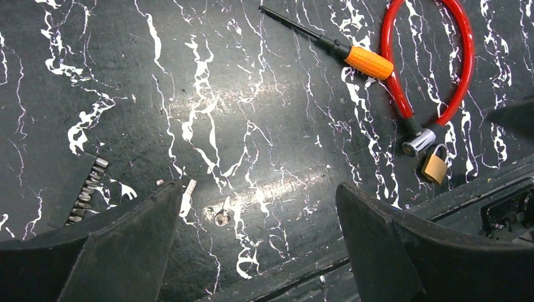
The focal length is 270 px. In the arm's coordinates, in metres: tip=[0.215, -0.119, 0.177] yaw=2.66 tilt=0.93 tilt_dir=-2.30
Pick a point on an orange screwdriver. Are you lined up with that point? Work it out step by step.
Orange screwdriver: at (362, 59)
Where the gripper would land, going straight down: (214, 171)
Gap right in the image ≈ 0.180 m
Gap up in the image ≈ 0.138 m
Image right, in the arm's axes = (cos(yaw), sin(yaw)) = (cos(2.66), sin(2.66)) = (-0.886, 0.463)
Image up, in the arm's axes = (-sin(yaw), cos(yaw)) = (-0.463, -0.886)
Move = gap right * image right + gap up * image up = 0.180 * (-0.886, 0.463) + 0.138 * (-0.463, -0.886) = (-0.223, -0.039) m
New position = tip + move = (0.215, -0.119) + (-0.223, -0.039) = (-0.008, -0.158) m
Distance to move = sqrt((-0.223)^2 + (-0.039)^2) = 0.226 m
Lined up (within 0.02 m)? 0.226 >= 0.02, so no
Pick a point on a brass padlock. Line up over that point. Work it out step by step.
Brass padlock: at (434, 168)
Where the gripper would land, going straight down: (214, 171)
Gap right in the image ≈ 0.311 m
Gap up in the image ≈ -0.001 m
Image right, in the arm's axes = (cos(yaw), sin(yaw)) = (cos(2.66), sin(2.66)) = (-0.886, 0.463)
Image up, in the arm's axes = (-sin(yaw), cos(yaw)) = (-0.463, -0.886)
Move = gap right * image right + gap up * image up = 0.311 * (-0.886, 0.463) + (-0.001) * (-0.463, -0.886) = (-0.275, 0.145) m
New position = tip + move = (0.215, -0.119) + (-0.275, 0.145) = (-0.060, 0.026) m
Distance to move = sqrt((-0.275)^2 + 0.145^2) = 0.311 m
Lined up already (within 0.02 m)? 0.311 >= 0.02, so no
